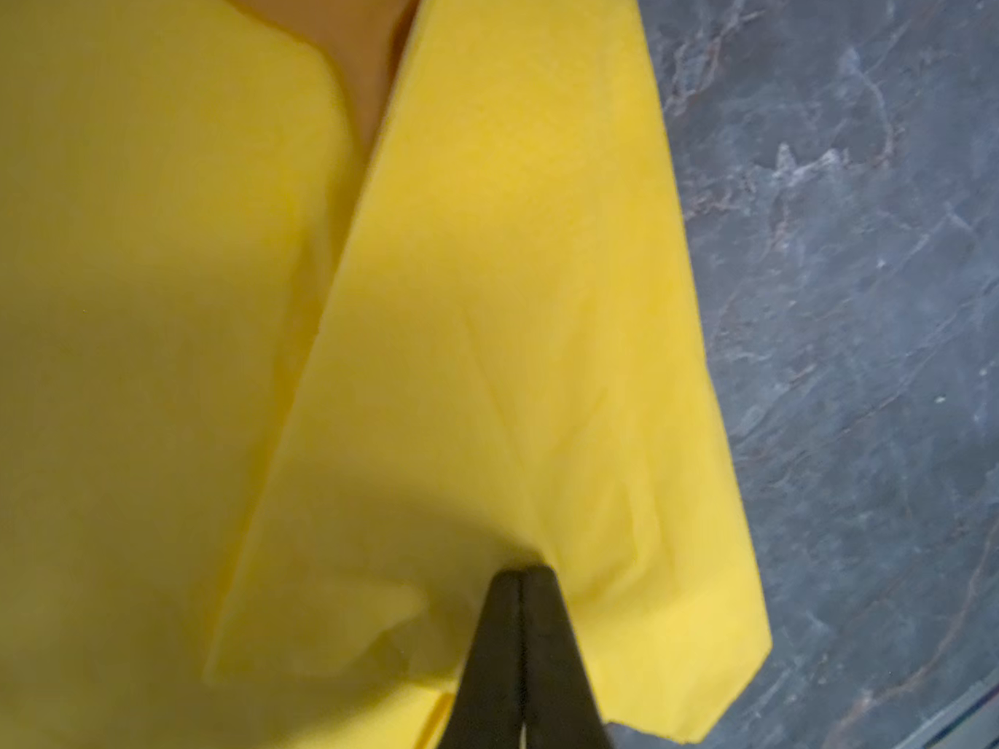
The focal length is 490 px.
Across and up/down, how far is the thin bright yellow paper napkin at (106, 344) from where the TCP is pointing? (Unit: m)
left 0.057; up 0.053

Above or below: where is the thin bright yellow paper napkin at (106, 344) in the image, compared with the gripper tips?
above

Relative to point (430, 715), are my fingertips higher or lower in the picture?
higher

